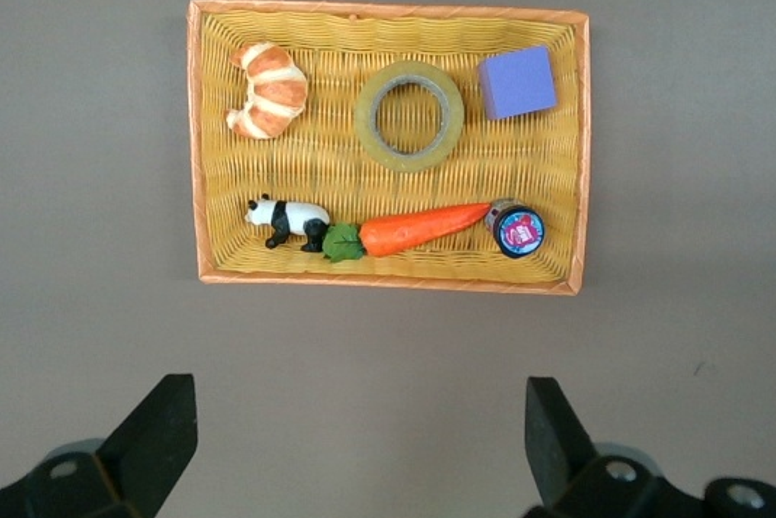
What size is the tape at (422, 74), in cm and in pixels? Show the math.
True size ≈ 11.1 cm
Edge pixels: (409, 61), (409, 171)
Size in pixels = 171 − 61 = 110 px
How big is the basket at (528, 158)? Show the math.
True size ≈ 39.8 cm
Edge pixels: (192, 140), (588, 152)
Size in pixels = √((588 − 192)² + (152 − 140)²) = 396 px
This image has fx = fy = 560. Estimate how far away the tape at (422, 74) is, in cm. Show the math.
Depth = focal length × true size / size in pixels = 560 × 11.1 / 110 = 56.5 cm
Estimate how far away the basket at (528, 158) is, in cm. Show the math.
Depth = focal length × true size / size in pixels = 560 × 39.8 / 396 = 56.3 cm
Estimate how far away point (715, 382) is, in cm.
65.0
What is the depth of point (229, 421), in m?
0.659
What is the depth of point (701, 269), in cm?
63.6
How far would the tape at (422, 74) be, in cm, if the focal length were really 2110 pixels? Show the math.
Depth = focal length × true size / size in pixels = 2110 × 11.1 / 110 = 212.9 cm
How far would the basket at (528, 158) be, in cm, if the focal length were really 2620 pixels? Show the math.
Depth = focal length × true size / size in pixels = 2620 × 39.8 / 396 = 263.3 cm
